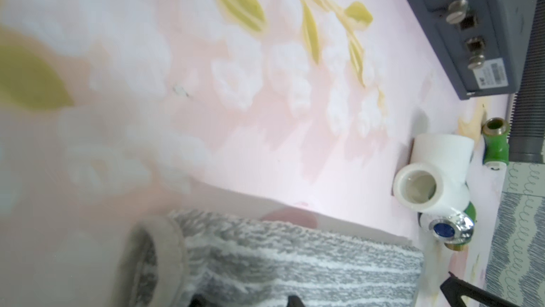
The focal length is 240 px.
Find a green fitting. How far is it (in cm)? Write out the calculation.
Pixel: (496, 128)
Opposite edges: (495, 117), (495, 170)
Apparent size = 170 - 117 = 53 px
Real size ≈ 7.9 cm
Depth = focal length · real size / apparent size = 240 · 7.9 / 53 = 35.8 cm
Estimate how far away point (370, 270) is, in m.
0.169
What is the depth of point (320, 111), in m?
0.133
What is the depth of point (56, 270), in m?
0.071
